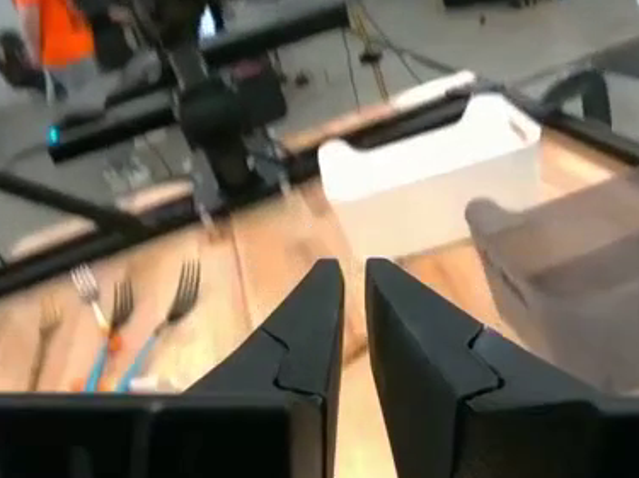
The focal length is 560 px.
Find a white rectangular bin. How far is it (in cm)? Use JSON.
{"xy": [401, 187], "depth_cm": 46.9}
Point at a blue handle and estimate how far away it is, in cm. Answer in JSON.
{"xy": [150, 342], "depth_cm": 51.0}
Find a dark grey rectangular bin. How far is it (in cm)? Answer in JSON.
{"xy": [627, 267], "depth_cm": 40.8}
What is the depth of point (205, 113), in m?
0.648
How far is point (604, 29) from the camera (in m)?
3.288
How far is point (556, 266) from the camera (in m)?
0.433
